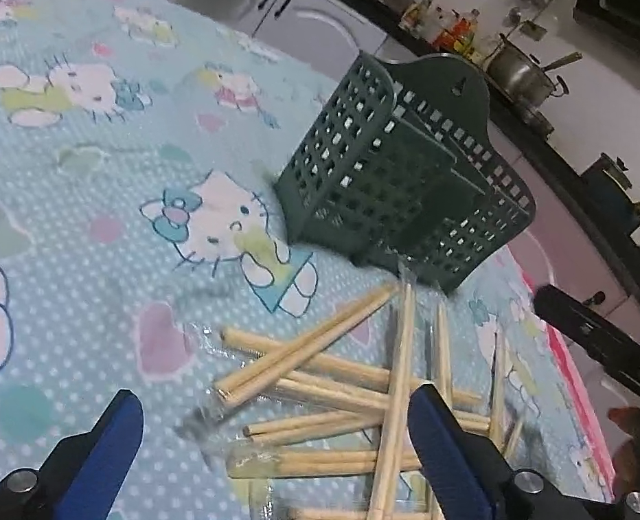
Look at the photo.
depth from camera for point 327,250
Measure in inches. 11.7 inches
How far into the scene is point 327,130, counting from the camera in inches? 11.0 inches
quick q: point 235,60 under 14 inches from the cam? no
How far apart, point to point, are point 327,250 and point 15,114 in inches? 9.0 inches
